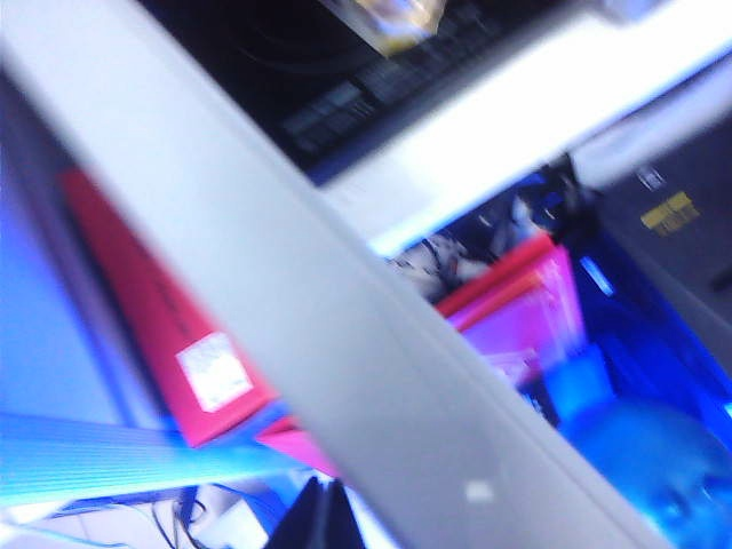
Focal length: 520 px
Report the depth value at the point at [660, 350]. Use a full sentence.
Answer:
From the look of it, the point at [660, 350] is 65.3 cm from the camera.
Please compute the straight-line distance between the point at [709, 222] and the point at [676, 170]. Use a full sentence.
Answer:
The straight-line distance between the point at [709, 222] and the point at [676, 170] is 7.8 cm.
Tell me the distance from the viewpoint to the point at [662, 185]. Use a full sentence.
Answer:
The estimated depth of the point at [662, 185] from the camera is 65.8 cm.
Distance from the point at [662, 185] to the point at [660, 350]? Use a full sentence.
Answer:
A string stretched from the point at [660, 350] to the point at [662, 185] would measure 20.7 cm.
